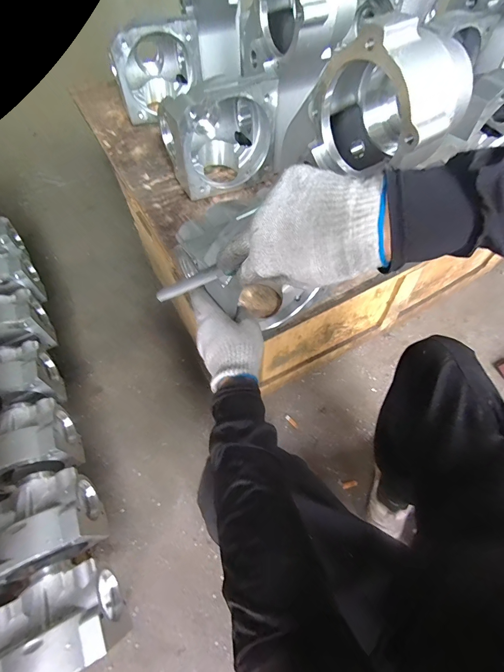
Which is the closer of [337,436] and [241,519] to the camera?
[241,519]

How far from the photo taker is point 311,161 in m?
0.415

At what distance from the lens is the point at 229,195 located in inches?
27.49

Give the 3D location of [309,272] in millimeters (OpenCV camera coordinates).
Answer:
(43, -48, 255)

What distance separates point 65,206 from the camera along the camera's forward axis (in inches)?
55.42

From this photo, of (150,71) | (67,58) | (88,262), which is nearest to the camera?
(150,71)

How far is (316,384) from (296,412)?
10.7 cm

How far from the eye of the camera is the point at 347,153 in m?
0.476

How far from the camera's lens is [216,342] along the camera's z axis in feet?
1.323

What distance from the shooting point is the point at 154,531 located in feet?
2.686

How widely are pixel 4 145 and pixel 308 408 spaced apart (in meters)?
1.853

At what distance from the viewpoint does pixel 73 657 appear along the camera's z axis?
47.4 cm

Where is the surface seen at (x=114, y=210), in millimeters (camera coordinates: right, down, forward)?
(-552, -505, 1366)

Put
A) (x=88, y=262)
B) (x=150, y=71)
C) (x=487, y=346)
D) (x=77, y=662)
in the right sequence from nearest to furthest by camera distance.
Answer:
(x=77, y=662) < (x=150, y=71) < (x=487, y=346) < (x=88, y=262)

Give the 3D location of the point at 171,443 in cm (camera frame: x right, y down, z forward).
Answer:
(-22.1, 29.5, 93.4)

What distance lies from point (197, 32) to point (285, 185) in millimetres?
740

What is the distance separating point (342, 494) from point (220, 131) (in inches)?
34.99

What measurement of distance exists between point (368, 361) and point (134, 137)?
0.880 meters

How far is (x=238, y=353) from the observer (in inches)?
15.36

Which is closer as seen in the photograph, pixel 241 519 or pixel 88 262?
pixel 241 519

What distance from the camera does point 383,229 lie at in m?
0.227

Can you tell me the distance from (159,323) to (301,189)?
0.910 metres

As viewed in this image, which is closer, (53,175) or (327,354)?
(327,354)
